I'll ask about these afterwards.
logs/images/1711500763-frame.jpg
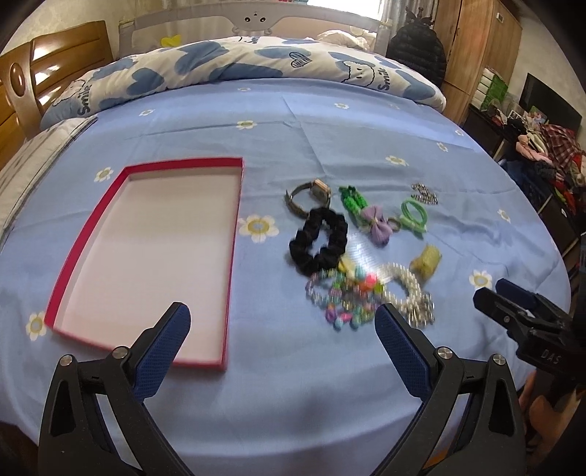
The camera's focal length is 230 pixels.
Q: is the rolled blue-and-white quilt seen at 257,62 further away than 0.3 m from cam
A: Yes.
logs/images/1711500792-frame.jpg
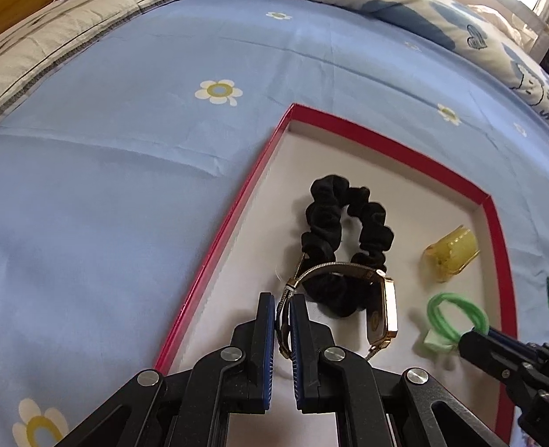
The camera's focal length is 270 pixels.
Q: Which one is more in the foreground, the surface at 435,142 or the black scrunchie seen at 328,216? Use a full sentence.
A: In the comparison between the surface at 435,142 and the black scrunchie seen at 328,216, the closer to the camera is the black scrunchie seen at 328,216.
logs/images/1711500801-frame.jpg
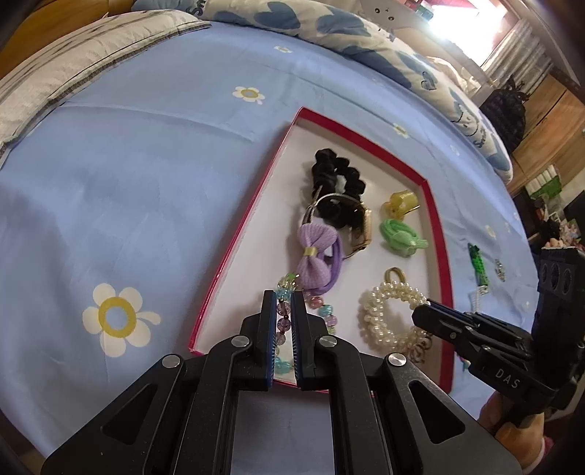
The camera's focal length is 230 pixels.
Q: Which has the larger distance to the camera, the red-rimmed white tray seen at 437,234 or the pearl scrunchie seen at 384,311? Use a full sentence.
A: Between the pearl scrunchie seen at 384,311 and the red-rimmed white tray seen at 437,234, the one that lies farther from the camera is the red-rimmed white tray.
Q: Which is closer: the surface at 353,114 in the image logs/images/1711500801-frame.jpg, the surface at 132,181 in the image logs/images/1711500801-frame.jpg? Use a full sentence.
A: Of the two, the surface at 353,114 in the image logs/images/1711500801-frame.jpg and the surface at 132,181 in the image logs/images/1711500801-frame.jpg, the one nearest the camera is the surface at 132,181 in the image logs/images/1711500801-frame.jpg.
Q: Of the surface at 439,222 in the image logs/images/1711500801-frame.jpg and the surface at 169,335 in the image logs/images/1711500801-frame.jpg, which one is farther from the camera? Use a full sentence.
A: For the surface at 169,335 in the image logs/images/1711500801-frame.jpg versus the surface at 439,222 in the image logs/images/1711500801-frame.jpg, the deeper object is the surface at 439,222 in the image logs/images/1711500801-frame.jpg.
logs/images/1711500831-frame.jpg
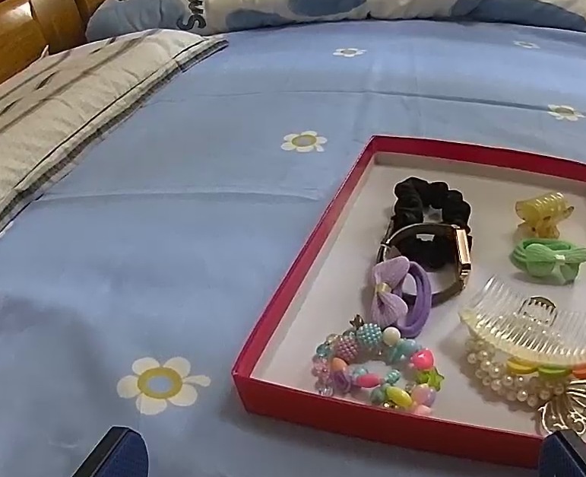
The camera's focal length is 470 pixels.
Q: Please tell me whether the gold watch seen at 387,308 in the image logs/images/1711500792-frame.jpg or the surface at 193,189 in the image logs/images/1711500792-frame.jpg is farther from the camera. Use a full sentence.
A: When the gold watch seen at 387,308 in the image logs/images/1711500792-frame.jpg and the surface at 193,189 in the image logs/images/1711500792-frame.jpg are compared by camera distance, the farther is the surface at 193,189 in the image logs/images/1711500792-frame.jpg.
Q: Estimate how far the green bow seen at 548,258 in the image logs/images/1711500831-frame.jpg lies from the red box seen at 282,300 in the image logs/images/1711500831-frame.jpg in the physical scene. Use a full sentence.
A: A straight line from the red box seen at 282,300 in the image logs/images/1711500831-frame.jpg to the green bow seen at 548,258 in the image logs/images/1711500831-frame.jpg would be 0.169 m long.
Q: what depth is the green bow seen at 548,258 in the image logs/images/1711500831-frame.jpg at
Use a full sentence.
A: The distance from the camera to the green bow seen at 548,258 in the image logs/images/1711500831-frame.jpg comes out to 0.266 m.
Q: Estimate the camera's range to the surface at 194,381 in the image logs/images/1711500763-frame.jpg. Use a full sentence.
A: Measured from the camera, the surface at 194,381 in the image logs/images/1711500763-frame.jpg is 0.147 m away.
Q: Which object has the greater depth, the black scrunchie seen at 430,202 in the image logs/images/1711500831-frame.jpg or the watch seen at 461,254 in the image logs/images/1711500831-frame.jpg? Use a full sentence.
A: Depth comparison of the black scrunchie seen at 430,202 in the image logs/images/1711500831-frame.jpg and the watch seen at 461,254 in the image logs/images/1711500831-frame.jpg: the farther is the black scrunchie.
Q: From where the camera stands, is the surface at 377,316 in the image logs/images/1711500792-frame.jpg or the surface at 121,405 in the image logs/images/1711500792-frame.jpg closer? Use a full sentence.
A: From the camera's viewpoint, the closer of the surface at 377,316 in the image logs/images/1711500792-frame.jpg and the surface at 121,405 in the image logs/images/1711500792-frame.jpg is the surface at 121,405 in the image logs/images/1711500792-frame.jpg.
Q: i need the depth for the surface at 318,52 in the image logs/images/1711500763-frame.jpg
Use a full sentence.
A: The surface at 318,52 in the image logs/images/1711500763-frame.jpg sits 0.694 m from the camera.
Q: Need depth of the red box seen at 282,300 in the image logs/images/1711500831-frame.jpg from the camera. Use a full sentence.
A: The range from the camera to the red box seen at 282,300 in the image logs/images/1711500831-frame.jpg is 0.257 m.
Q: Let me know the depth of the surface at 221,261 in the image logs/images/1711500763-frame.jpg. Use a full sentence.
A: The surface at 221,261 in the image logs/images/1711500763-frame.jpg lies at roughly 0.231 m from the camera.
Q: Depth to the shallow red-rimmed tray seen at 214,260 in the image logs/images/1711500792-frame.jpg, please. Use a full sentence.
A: The shallow red-rimmed tray seen at 214,260 in the image logs/images/1711500792-frame.jpg has a depth from the camera of 0.132 m.
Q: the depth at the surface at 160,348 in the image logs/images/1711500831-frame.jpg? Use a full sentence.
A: The image puts the surface at 160,348 in the image logs/images/1711500831-frame.jpg at a depth of 0.261 m.
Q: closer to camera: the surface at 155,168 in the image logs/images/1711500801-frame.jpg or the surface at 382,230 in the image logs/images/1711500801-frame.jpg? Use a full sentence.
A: Between the surface at 155,168 in the image logs/images/1711500801-frame.jpg and the surface at 382,230 in the image logs/images/1711500801-frame.jpg, the one closer to the camera is the surface at 155,168 in the image logs/images/1711500801-frame.jpg.
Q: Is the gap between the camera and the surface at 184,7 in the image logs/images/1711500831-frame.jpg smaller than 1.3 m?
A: Yes.
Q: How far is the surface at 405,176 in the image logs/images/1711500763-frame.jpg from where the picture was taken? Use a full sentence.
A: From the look of it, the surface at 405,176 in the image logs/images/1711500763-frame.jpg is 0.375 m from the camera.
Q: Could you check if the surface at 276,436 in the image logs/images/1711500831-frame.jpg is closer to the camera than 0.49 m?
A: Yes.
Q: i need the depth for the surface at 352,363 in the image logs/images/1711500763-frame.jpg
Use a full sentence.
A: The camera is separated from the surface at 352,363 in the image logs/images/1711500763-frame.jpg by 0.169 m.
